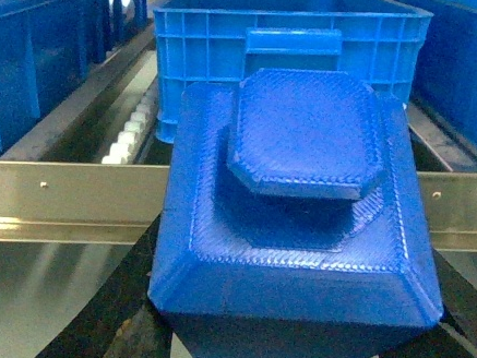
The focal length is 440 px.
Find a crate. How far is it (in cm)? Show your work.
Location: (222, 31)
Opposite edges: (159, 62), (416, 55)
Span in the image = sqrt((416 - 159)^2 + (62 - 55)^2) = 257 px
Real span ≈ 29.9 cm
Depth = focal length * real span / span in the image = 440 * 29.9 / 257 = 51.2 cm
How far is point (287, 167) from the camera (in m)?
0.060
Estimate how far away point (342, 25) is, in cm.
48.9
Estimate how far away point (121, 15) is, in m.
0.997
